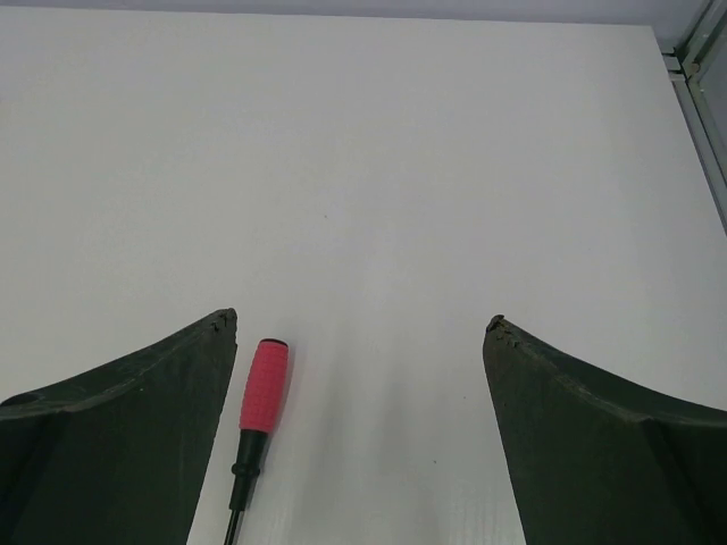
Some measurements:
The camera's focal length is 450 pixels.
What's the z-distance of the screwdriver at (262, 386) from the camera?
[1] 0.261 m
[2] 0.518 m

[1]

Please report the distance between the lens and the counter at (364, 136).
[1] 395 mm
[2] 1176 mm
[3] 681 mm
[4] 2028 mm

[1]

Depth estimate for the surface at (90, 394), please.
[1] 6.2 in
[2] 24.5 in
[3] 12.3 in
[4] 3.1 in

[4]

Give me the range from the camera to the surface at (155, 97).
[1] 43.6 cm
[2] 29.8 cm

[1]

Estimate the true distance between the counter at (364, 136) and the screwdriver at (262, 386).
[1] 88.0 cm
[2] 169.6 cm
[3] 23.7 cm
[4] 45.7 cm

[3]

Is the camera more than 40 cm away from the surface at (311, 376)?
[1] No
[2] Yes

[1]

